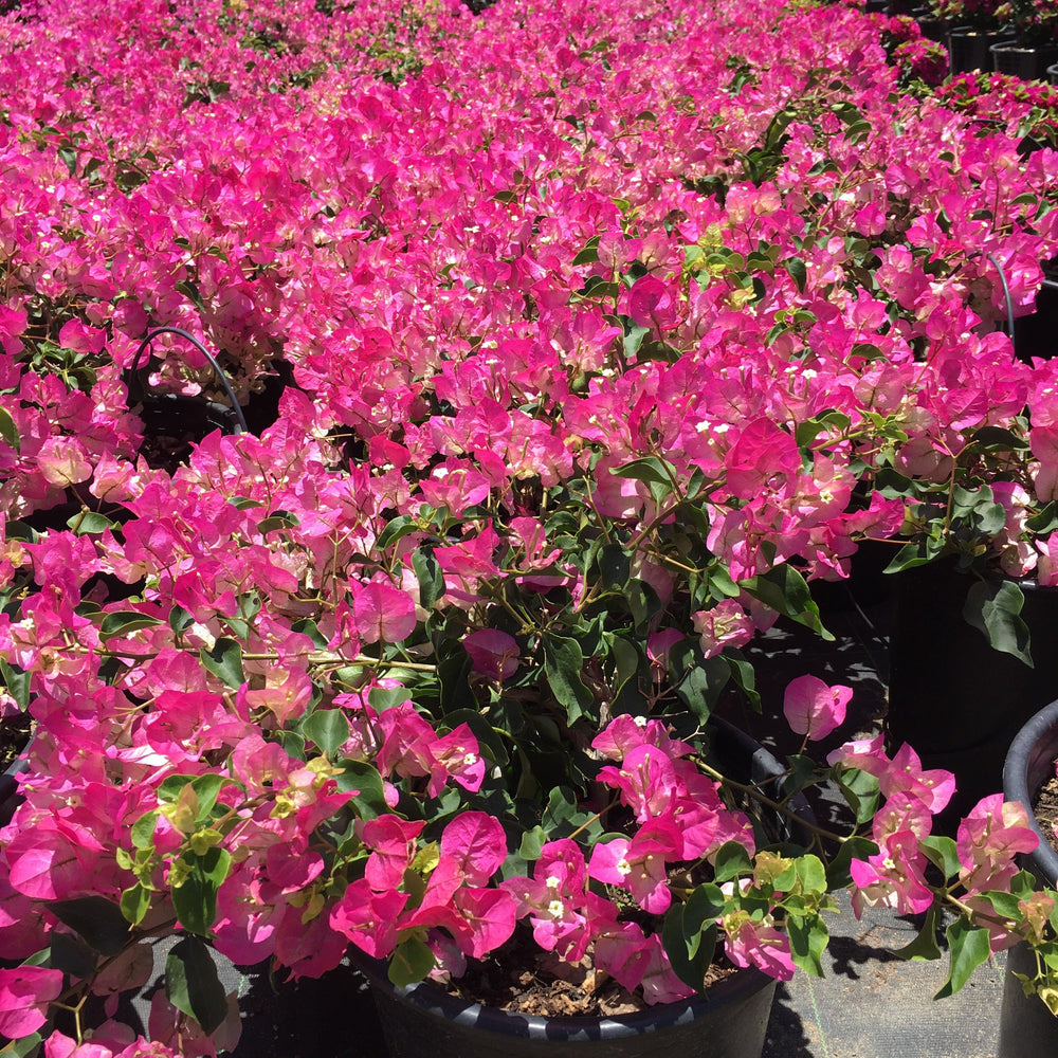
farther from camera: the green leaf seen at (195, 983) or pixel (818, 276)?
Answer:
Pixel (818, 276).
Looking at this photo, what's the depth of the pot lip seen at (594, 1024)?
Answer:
98.9 cm.
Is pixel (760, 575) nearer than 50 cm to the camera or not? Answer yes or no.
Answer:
No.
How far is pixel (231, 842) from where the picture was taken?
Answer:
89.1 cm.
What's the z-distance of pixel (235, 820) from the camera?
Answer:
89.6 cm.
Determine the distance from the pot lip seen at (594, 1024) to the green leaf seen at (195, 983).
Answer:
24.3 cm.
